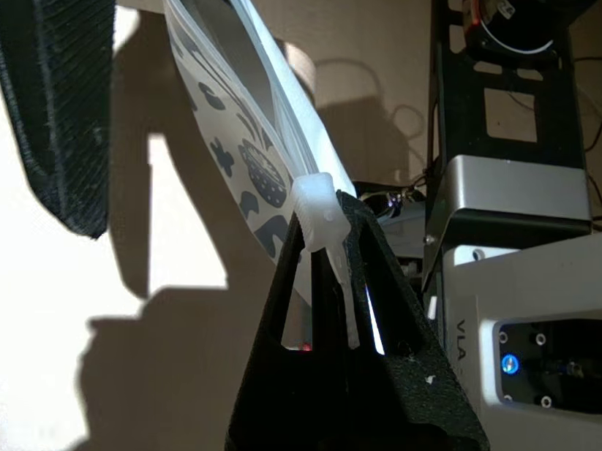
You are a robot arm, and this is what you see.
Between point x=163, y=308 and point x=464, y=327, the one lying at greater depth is point x=464, y=327.
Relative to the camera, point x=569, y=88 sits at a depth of 49 centimeters.
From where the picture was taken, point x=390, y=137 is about 113 centimeters away.
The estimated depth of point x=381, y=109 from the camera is 114 centimeters.
